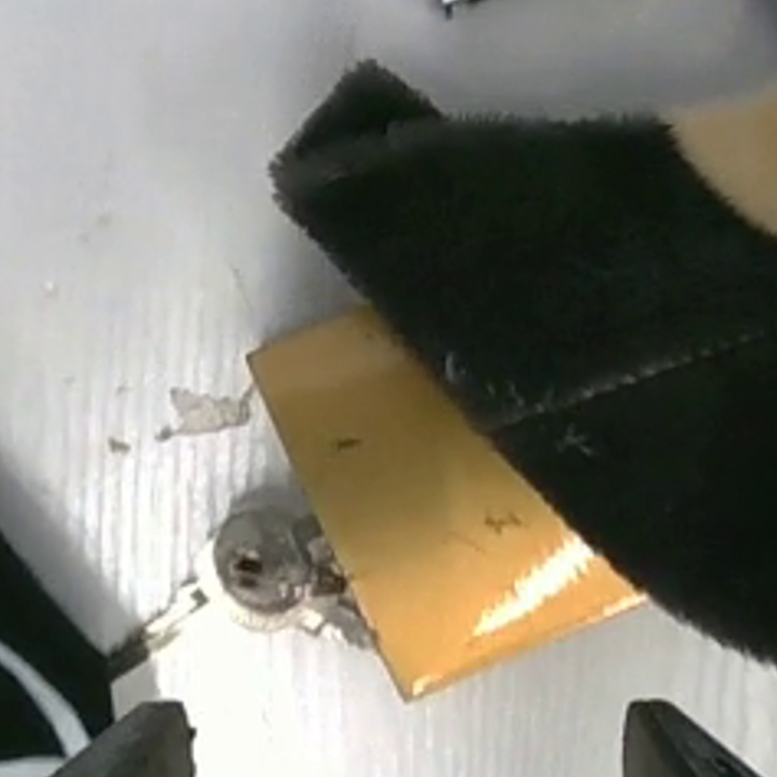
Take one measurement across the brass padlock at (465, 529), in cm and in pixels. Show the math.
Physical size ≈ 6.4 cm
Endpoints: (359, 310), (523, 649)
Size in pixels = √((523 - 359)² + (649 - 310)²) = 377 px
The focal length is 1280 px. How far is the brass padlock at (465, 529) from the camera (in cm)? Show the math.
Distance = focal length · physical size / size in pixels = 1280 · 6.4 / 377 = 21.7 cm
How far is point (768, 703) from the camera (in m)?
0.242
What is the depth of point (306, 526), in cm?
22.6
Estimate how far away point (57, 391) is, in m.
0.223
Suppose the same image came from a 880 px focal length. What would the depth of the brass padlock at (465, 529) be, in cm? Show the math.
Distance = focal length · physical size / size in pixels = 880 · 6.4 / 377 = 14.9 cm
